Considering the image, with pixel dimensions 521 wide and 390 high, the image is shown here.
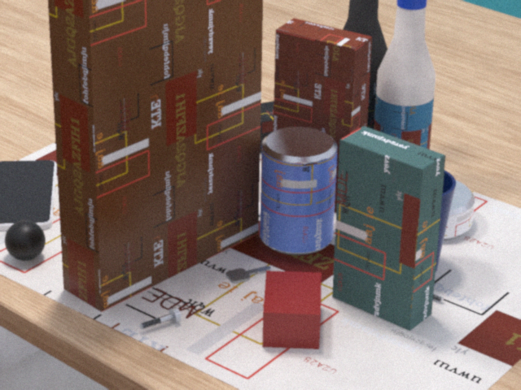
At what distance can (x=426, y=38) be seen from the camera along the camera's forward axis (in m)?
1.973

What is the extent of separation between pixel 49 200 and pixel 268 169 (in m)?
0.253

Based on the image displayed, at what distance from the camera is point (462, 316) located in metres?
1.388

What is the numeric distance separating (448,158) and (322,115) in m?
0.222

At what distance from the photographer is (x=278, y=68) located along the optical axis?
1.516 m

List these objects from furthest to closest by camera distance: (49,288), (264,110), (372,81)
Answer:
(264,110)
(372,81)
(49,288)

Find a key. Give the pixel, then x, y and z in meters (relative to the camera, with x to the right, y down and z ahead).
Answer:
[244,274], at (-0.015, 0.077, 1.441)

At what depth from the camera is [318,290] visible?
1354mm

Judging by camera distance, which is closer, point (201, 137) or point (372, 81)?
point (201, 137)

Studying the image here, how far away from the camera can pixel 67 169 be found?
1341 millimetres

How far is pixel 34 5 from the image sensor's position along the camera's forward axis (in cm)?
205.2

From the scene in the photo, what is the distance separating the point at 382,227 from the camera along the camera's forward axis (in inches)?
52.67

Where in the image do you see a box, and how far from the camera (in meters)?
(387, 226), 1.333 meters

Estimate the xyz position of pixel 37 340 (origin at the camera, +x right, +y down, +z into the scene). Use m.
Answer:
(-0.207, 0.134, 1.376)

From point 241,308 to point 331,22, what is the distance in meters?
0.720

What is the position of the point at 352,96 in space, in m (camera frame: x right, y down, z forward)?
(0.091, -0.099, 1.482)

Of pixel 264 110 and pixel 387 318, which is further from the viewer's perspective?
pixel 264 110

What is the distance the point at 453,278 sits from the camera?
1.447 m

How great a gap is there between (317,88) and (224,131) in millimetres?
133
